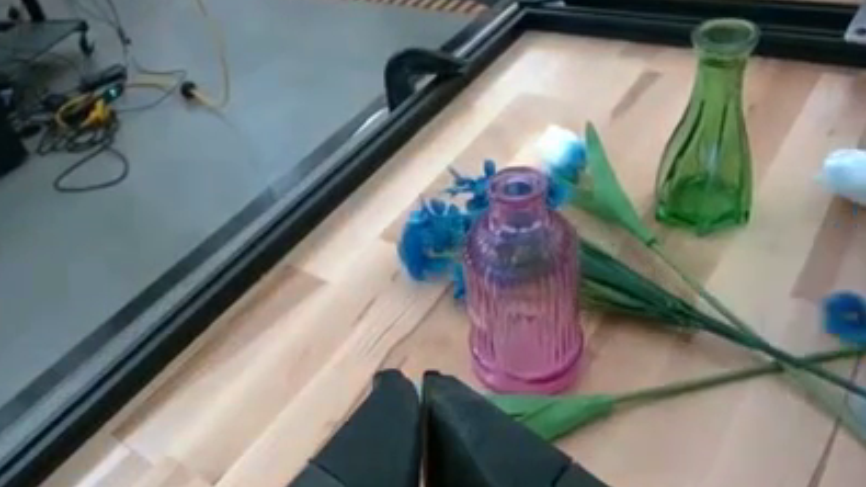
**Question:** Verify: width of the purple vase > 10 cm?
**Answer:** no

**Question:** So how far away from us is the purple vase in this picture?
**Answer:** 34.5 cm

